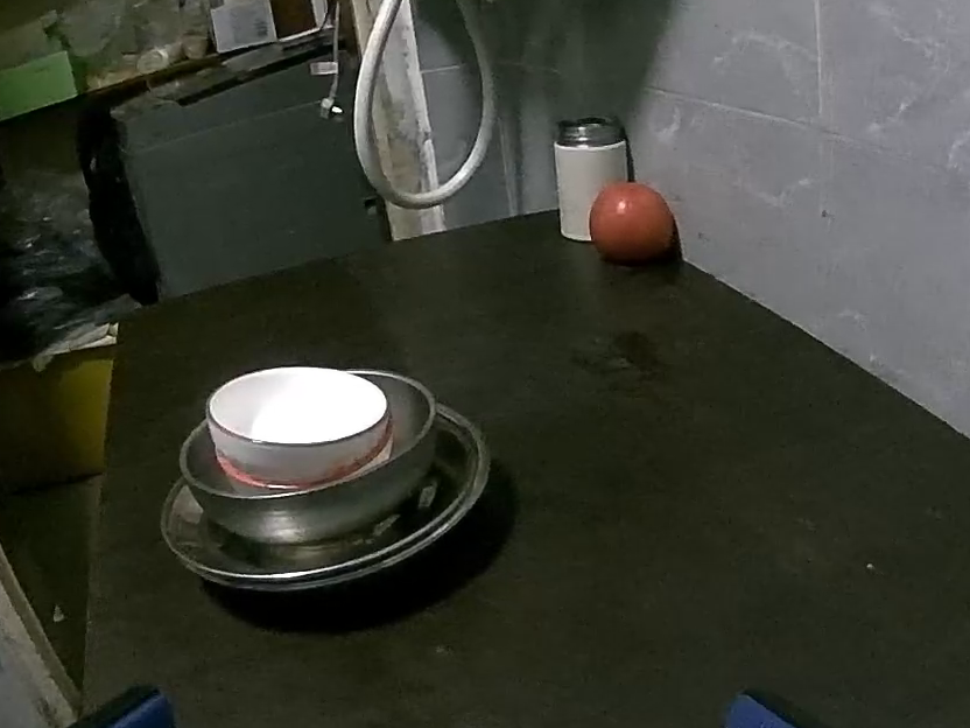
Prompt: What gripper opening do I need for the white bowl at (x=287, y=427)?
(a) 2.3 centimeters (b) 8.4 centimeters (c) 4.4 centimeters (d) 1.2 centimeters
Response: b

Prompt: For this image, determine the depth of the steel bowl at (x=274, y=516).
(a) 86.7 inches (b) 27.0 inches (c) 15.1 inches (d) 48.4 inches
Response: c

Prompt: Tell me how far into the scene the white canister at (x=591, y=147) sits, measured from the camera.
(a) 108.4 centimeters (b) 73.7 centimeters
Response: b

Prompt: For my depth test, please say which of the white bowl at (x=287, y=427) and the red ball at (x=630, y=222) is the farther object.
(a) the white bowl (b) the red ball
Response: b

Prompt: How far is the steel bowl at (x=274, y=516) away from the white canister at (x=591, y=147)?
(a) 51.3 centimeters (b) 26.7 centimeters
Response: a

